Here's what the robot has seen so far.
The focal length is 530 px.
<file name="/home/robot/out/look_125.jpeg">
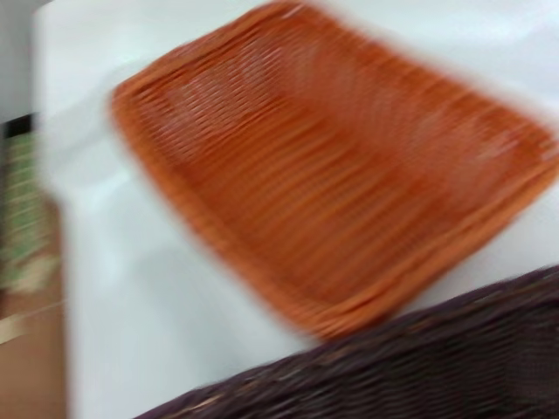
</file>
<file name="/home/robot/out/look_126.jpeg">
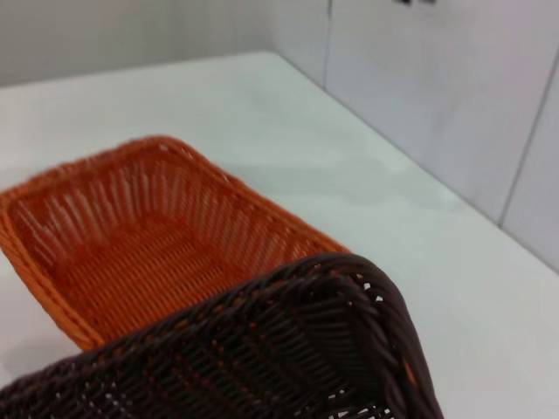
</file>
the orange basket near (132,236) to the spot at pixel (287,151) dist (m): 0.260
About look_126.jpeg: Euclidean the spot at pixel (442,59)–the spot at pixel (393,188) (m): 0.166
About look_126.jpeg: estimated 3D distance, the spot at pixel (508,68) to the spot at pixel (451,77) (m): 0.082
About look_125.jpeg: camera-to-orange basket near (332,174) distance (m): 0.464
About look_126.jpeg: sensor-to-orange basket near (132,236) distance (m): 0.581
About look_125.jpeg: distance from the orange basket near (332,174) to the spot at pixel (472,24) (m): 0.231
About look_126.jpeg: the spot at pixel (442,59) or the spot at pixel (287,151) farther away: spot at pixel (287,151)
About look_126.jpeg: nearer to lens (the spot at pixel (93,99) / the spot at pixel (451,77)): spot at pixel (451,77)
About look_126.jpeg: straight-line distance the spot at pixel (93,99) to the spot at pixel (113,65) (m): 0.210
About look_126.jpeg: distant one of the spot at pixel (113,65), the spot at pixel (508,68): spot at pixel (113,65)
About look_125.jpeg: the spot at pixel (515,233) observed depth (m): 0.383
